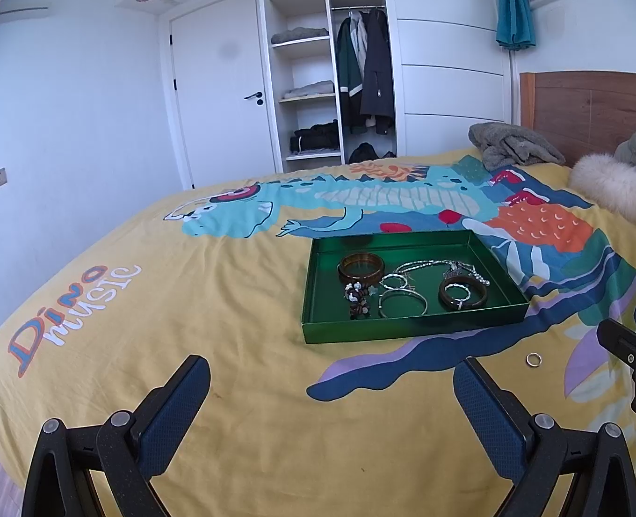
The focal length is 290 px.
farther from camera: the spot at pixel (195, 235) than the spot at pixel (364, 475)? Write 1 for yes and 0 for no.

1

farther from camera: the spot at pixel (164, 413) than the spot at pixel (108, 392)? Write 1 for yes and 0 for no.

0

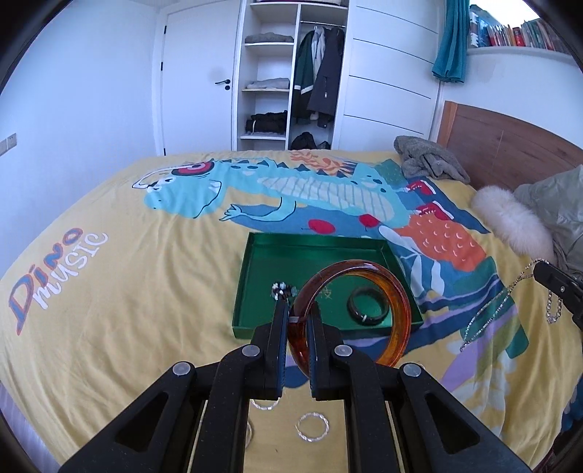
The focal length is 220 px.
farther from camera: the spot at pixel (223, 73) than the spot at pixel (176, 147)? Write 1 for yes and 0 for no.

0

farther from camera: the spot at pixel (283, 281) than the spot at pixel (234, 171)? Write 1 for yes and 0 for no.

0

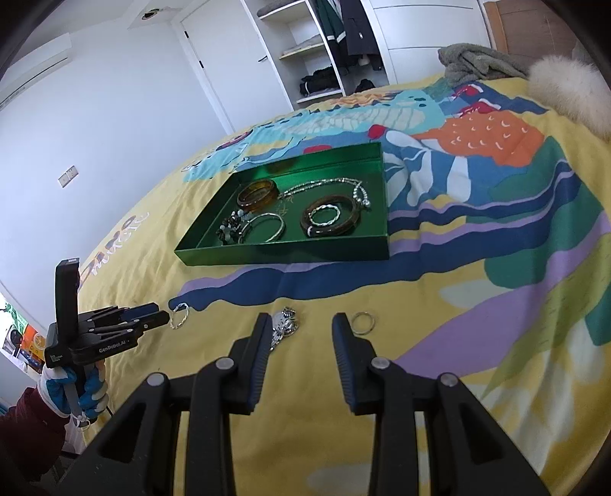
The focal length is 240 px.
farther from camera: the spot at pixel (421, 154) than the spot at pixel (485, 169)? Write 1 for yes and 0 for no.

1

farther from camera: the spot at pixel (369, 91) than the spot at pixel (308, 140)? Write 1 for yes and 0 for no.

1

